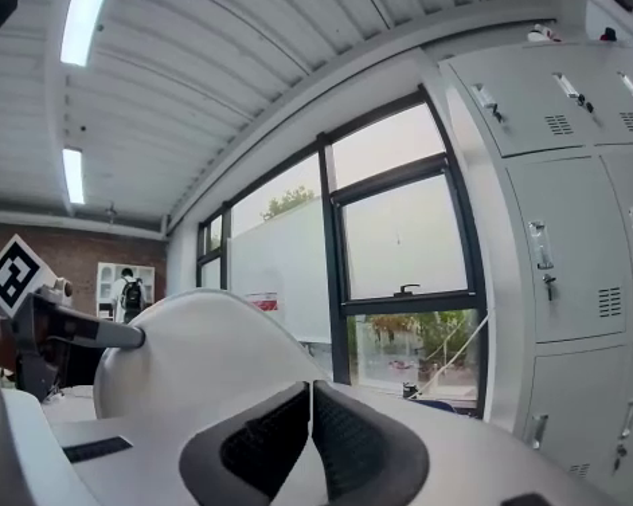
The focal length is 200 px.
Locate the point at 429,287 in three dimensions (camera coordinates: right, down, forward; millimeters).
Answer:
(714, 206, 1178)

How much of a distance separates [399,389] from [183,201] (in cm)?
392.6

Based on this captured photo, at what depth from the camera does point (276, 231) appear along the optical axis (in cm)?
216.7

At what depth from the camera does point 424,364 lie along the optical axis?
1122 mm

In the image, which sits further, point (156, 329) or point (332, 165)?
point (332, 165)

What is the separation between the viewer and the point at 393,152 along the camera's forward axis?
1.50 m

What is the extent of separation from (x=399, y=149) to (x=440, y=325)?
130.4 centimetres

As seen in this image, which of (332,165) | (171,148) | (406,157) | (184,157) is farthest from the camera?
(184,157)

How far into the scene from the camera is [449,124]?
1.02m

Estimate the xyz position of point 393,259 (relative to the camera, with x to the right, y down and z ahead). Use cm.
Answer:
(52.6, 3.9, 135.2)

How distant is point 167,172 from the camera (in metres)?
2.48

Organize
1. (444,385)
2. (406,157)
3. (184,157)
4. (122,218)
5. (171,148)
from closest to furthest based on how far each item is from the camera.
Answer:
(444,385)
(406,157)
(171,148)
(184,157)
(122,218)

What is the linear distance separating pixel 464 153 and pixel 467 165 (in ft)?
0.23

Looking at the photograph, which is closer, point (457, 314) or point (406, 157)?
point (457, 314)

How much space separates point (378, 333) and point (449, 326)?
19.13 inches

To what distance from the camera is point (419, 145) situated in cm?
136.4

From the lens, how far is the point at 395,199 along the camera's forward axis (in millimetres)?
1401

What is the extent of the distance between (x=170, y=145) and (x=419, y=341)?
323.5cm

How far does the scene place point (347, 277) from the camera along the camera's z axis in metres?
1.53

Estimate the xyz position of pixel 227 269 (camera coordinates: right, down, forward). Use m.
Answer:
(-1.230, 0.206, 2.661)

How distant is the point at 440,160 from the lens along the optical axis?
1.21 m

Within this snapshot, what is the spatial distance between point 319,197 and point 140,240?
12.707ft

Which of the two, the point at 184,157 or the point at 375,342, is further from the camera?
the point at 184,157
